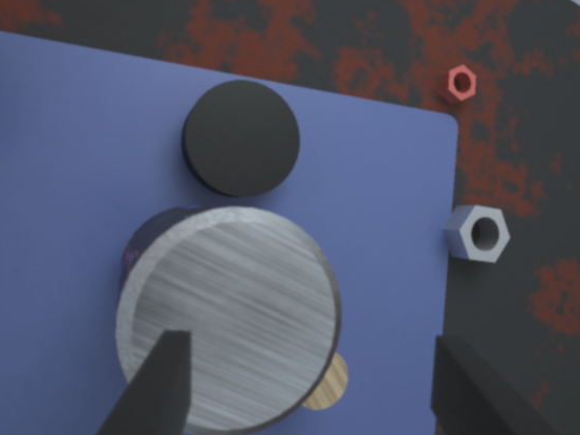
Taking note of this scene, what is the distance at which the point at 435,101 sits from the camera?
0.987 ft

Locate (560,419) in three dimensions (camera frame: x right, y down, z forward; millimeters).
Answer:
(182, 136, 337)

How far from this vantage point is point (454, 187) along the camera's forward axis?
306mm

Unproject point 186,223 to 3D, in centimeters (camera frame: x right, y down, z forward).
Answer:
(-2.9, 0.2, 13.6)

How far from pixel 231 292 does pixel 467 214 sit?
0.20 m

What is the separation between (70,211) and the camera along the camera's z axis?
23.6 cm

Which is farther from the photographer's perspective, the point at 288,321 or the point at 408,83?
the point at 408,83

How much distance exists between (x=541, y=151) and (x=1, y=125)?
0.32m

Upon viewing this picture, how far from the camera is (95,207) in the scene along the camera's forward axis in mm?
239

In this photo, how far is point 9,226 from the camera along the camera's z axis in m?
0.23

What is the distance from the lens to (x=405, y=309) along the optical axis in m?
0.30

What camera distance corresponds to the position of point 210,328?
0.446ft

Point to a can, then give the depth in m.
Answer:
(232, 310), 0.138 m

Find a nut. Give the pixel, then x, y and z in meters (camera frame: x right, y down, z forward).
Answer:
(488, 235), at (0.123, 0.011, 0.305)

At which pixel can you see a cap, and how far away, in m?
[240,139], 0.241 m

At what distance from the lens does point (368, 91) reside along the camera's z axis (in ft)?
0.94

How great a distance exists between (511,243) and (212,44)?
22.5 cm

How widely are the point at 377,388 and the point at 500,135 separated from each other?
0.18 m
